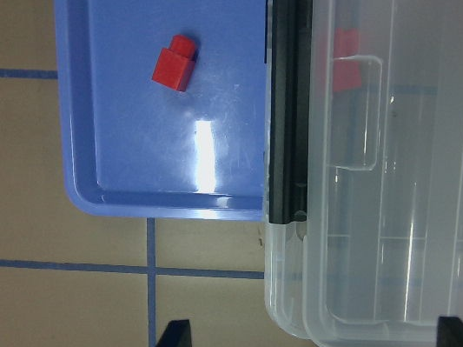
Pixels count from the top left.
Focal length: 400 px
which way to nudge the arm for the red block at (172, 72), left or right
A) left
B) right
A
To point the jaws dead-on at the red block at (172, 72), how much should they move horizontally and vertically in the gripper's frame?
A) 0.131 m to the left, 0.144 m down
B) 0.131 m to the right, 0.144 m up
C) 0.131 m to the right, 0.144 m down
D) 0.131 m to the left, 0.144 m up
D
